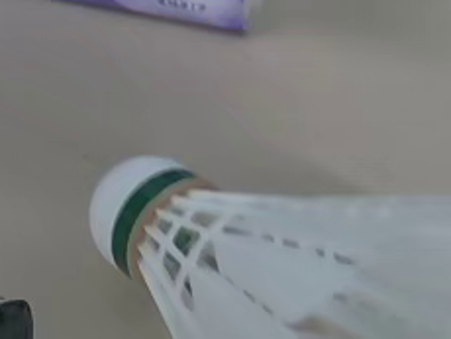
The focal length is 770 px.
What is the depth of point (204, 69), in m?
0.213
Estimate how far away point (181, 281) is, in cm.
13.7
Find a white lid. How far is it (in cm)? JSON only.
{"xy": [122, 181], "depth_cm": 15.9}
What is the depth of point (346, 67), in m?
0.216
